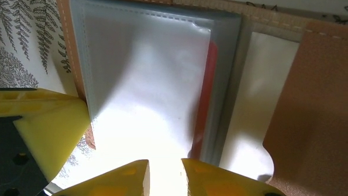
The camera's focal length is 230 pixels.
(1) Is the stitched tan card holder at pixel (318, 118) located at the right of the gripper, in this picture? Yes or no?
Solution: yes
